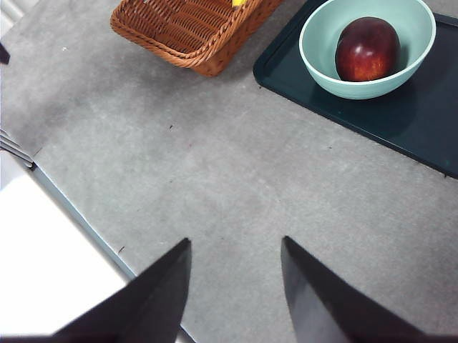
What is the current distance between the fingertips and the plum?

about 25.7 centimetres

